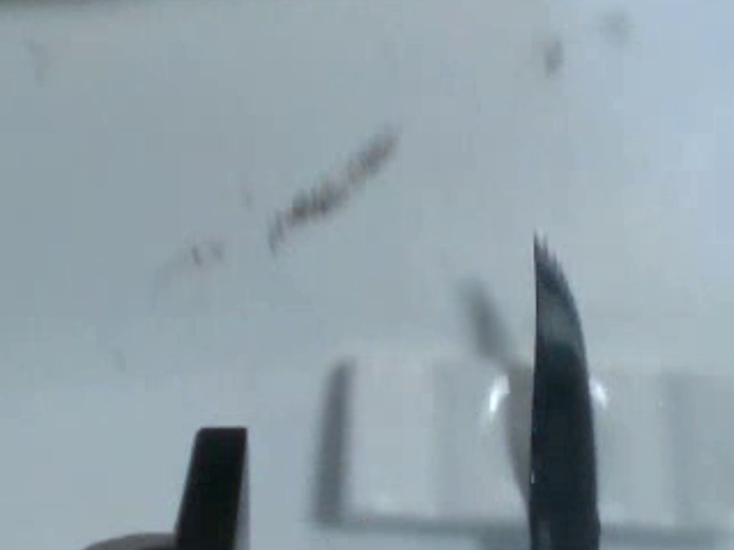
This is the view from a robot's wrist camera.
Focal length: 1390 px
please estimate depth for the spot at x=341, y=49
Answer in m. around 0.389 m
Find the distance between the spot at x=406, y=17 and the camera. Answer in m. around 0.393 m
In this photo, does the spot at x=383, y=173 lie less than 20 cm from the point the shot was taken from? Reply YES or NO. NO
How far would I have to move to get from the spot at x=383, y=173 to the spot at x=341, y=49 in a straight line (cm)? around 3.7 cm
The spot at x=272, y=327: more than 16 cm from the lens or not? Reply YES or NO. YES
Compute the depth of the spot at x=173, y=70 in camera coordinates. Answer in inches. around 15.0 in
